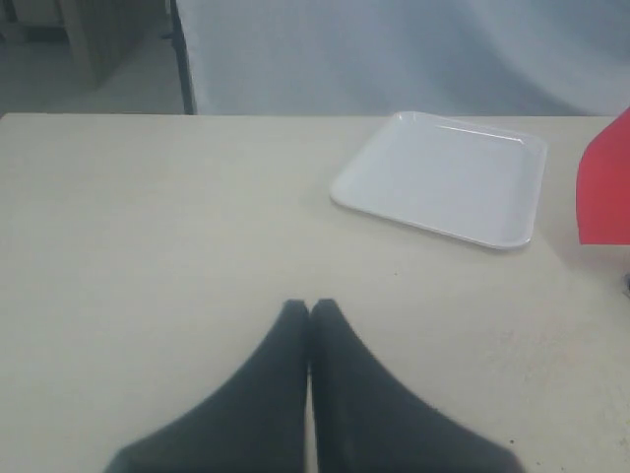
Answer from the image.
Question: how far away is the point at (413, 26) from the camera in this shot
Answer: 0.778m

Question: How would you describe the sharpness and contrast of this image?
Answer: Slightly soft, with low contrast

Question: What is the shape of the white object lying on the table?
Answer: A rectangle with rounded corners

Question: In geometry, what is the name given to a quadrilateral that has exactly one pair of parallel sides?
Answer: Such a quadrilateral is called a trapezoid, or a trapezium in British English.

Question: Let me know the depth of the point at (526, 44).
Answer: 0.799m

Question: Estimate the camera's range to the tray seen at (442, 176).
Answer: 0.531m

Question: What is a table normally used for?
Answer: A table is normally used to provide a flat surface for placing things or working.

Question: Depth-wise, which is further back, the spot seen at (608, 193) or the point at (578, 235)?
Answer: the point at (578, 235)

